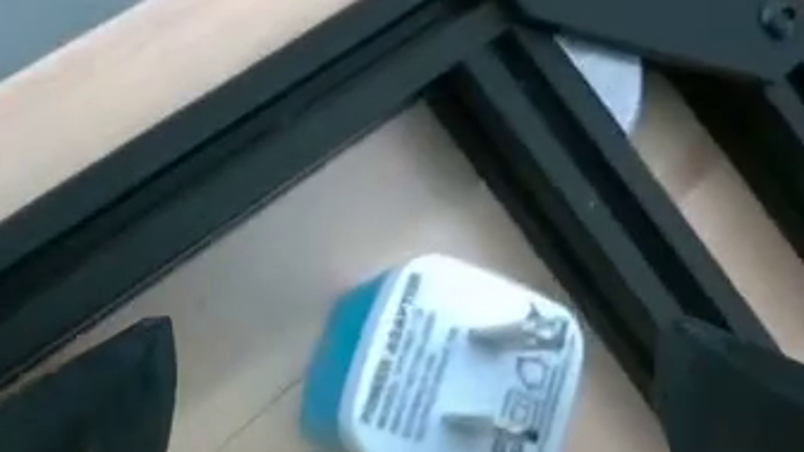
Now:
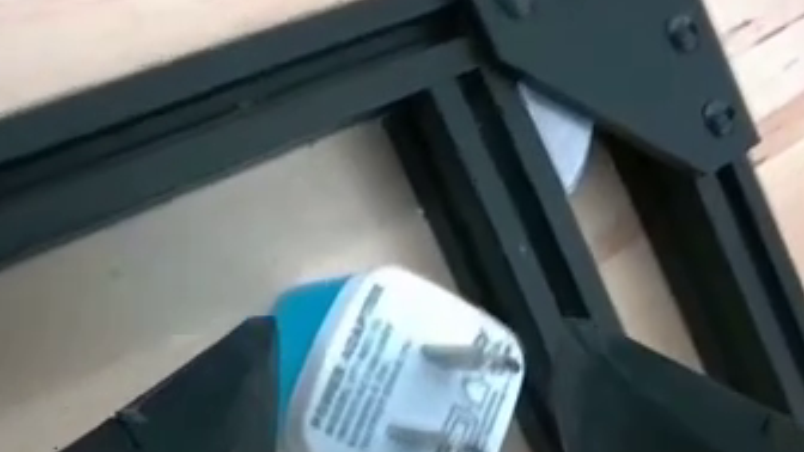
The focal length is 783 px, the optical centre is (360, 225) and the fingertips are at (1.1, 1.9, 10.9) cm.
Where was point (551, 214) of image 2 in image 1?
[614, 160]
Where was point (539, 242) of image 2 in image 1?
[607, 193]
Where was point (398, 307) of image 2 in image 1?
[438, 293]
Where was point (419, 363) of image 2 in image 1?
[468, 348]
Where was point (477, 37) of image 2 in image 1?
out of view
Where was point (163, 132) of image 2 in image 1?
[214, 163]
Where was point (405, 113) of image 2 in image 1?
[447, 90]
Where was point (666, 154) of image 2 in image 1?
[726, 70]
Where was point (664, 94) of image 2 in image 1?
[711, 9]
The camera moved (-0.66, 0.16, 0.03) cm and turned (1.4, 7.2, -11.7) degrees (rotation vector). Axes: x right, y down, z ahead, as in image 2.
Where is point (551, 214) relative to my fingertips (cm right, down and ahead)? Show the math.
Match in image 1: (614, 160)
Lens distortion: small
Without the rotation = (614, 160) rotated by (-1.4, -7.2, 11.7) degrees = (515, 222)
Parallax in x = 515 − 551 = -36 px
Pixels from centre = 515 − 360 = 155 px
Depth = (focal length × move right − pixels from centre × move ahead) ÷ parallax = (783 × (-0.66) − 155 × 0.03) ÷ (-36) = (-516.78 − 4.65) ÷ (-36) = -521.43 ÷ (-36) = 14.5 cm
Right of the camera = (x − centre x) × depth ÷ focal length = (551 − 360) × 14.5 ÷ 783 = 3.5 cm
Down from the camera = (y − centre y) × depth ÷ focal length = (214 − 225) × 14.5 ÷ 783 = -0.2 cm
From the fingertips = (right, down, depth) − fingertips = (3.5, -0.2, 14.5) − (1.1, 1.9, 10.9) = (2.4, -2.1, 3.6) cm
Would the fingertips close on that exact spot? no
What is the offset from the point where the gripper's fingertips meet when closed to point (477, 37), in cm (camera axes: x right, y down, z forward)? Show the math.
Match in image 1: out of view, so can't triangulate
Depth by eye ≈ 14.8 cm
Right of the camera = (x − centre x) × depth ÷ focal length = (477 − 360) × 14.8 ÷ 783 = 2.2 cm
Down from the camera = (y − centre y) × depth ÷ focal length = (37 − 225) × 14.8 ÷ 783 = -3.6 cm
From the fingertips = (right, down, depth) − fingertips = (2.2, -3.6, 14.8) − (1.1, 1.9, 10.9) = (1.1, -5.5, 3.9) cm
Would the fingertips close on that exact spot? no
